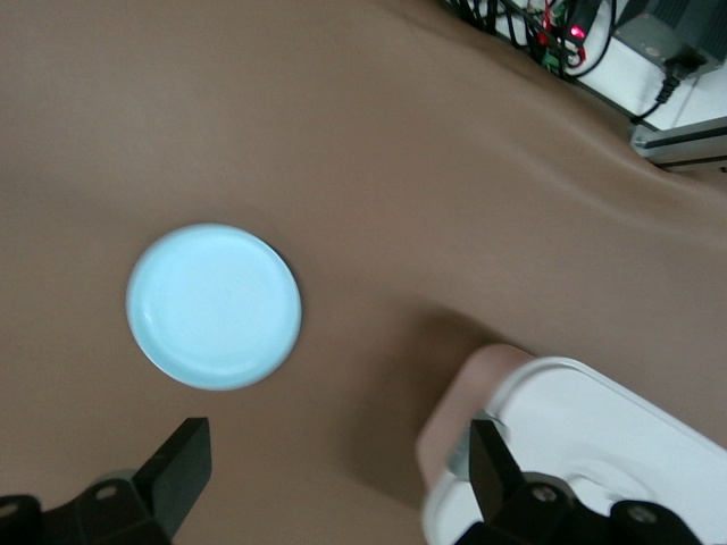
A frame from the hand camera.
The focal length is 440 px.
Operator: In gripper-forward terms, how far away is the blue plate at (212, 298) from the tips?
Robot: About 13.4 inches.
Operator: Alignment to the blue plate, two components please: lateral and vertical.
Robot: Needs 6.6 inches left and 0.3 inches up to point at the blue plate.
